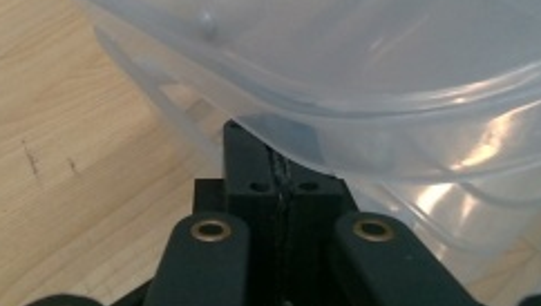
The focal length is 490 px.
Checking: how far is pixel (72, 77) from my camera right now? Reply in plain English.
Its depth is about 306 mm.
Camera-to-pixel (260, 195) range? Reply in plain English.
About 81 mm from the camera.
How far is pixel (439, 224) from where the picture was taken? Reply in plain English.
The depth is 242 mm.
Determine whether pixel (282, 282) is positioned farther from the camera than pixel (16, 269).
no
